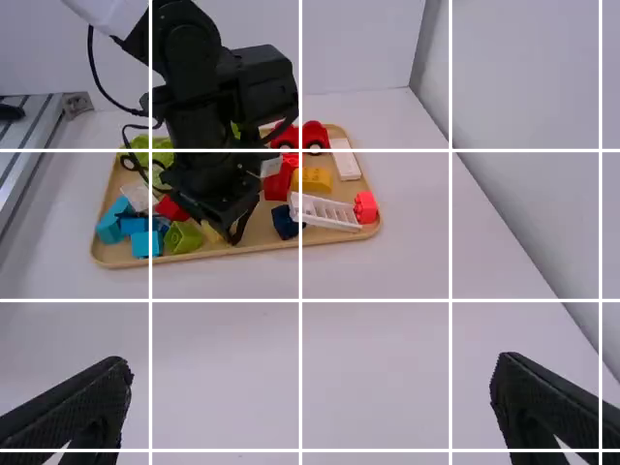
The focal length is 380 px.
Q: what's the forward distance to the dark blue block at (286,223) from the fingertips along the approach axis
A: Approx. 36.7 centimeters.
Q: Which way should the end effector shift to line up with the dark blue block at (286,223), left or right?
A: Left.
